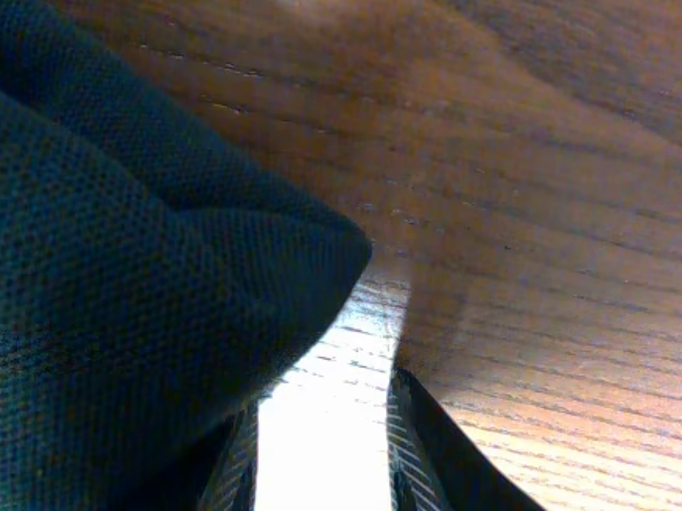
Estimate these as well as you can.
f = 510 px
- How far to the side of the end effector does the navy garment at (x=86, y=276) lie in cm? Answer in JSON. Positive means left.
- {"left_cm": 2.4}
- how much up/down does the arm need to go, in the end effector's frame, to face the navy garment straight on
In cm, please. Answer in JSON. Count up as positive.
- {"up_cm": 4.4}
